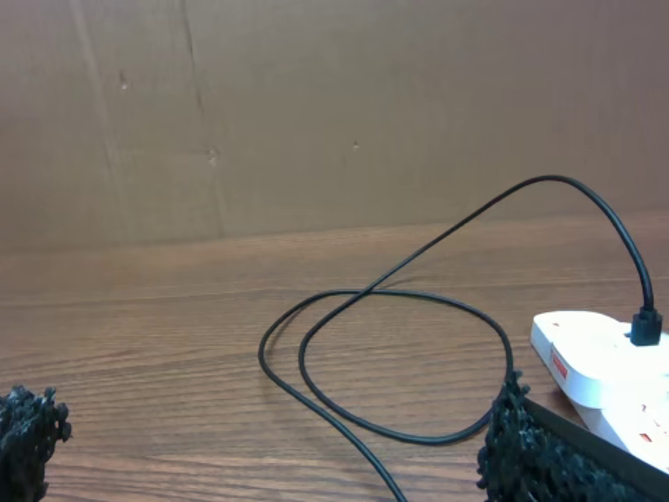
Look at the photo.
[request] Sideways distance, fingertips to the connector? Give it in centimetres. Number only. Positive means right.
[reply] 22.1
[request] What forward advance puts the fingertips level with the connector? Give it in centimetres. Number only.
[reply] 15.5
